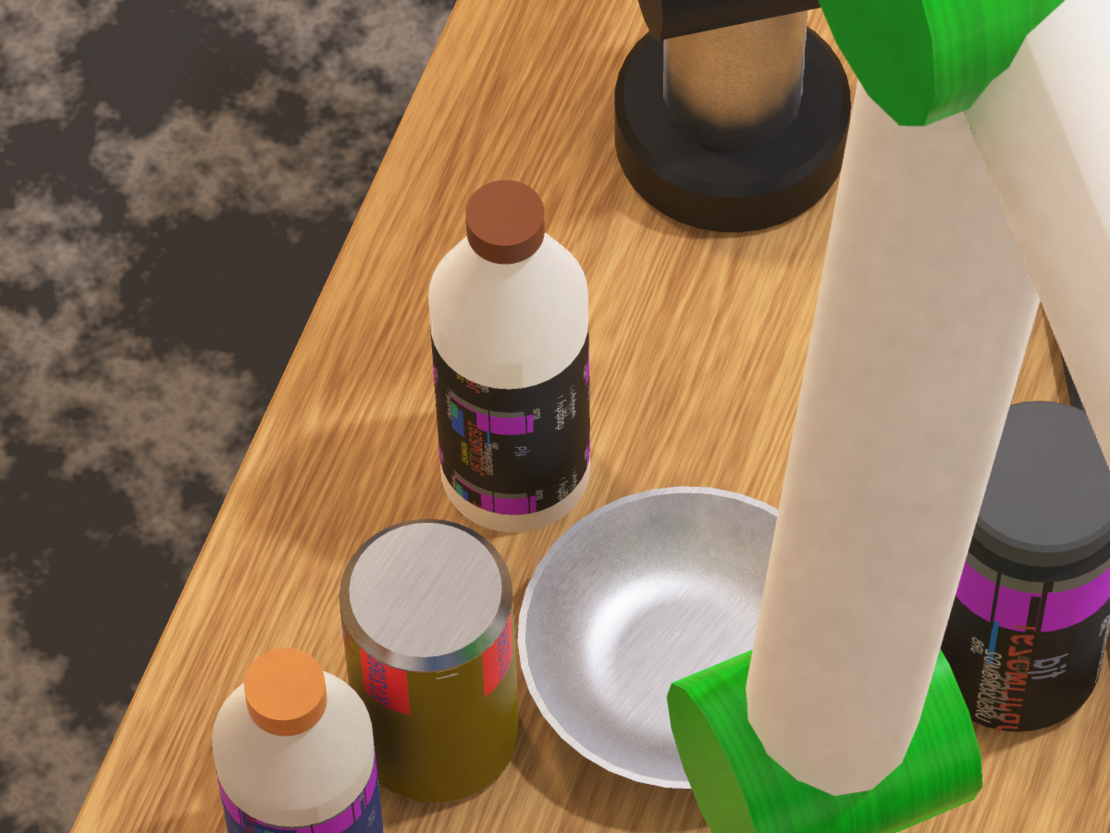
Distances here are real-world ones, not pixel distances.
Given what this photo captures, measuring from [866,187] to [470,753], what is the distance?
60.2 centimetres

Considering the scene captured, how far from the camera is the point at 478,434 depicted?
1.708 m

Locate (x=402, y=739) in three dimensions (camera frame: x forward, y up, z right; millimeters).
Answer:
(1659, -126, -59)

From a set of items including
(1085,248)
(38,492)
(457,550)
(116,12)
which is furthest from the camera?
(116,12)

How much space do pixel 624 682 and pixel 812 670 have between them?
1.160 ft

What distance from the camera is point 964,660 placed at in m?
1.681

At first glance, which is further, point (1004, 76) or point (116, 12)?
point (116, 12)

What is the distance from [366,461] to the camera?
70.46 inches

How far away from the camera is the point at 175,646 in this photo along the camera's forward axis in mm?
1746

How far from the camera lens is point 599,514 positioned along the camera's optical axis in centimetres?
174.1

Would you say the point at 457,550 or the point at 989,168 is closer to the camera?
the point at 989,168

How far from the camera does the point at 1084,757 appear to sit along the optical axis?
1715mm

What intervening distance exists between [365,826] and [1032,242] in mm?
691

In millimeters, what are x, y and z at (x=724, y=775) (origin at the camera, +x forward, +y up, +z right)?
(1478, -124, 59)

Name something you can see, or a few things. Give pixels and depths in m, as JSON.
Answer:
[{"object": "bottle", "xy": [296, 752], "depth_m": 1.585}, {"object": "can", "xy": [433, 657], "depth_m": 1.604}]

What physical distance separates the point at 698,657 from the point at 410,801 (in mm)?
132

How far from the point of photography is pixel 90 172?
2832 mm

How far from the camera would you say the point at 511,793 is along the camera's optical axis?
1710 mm
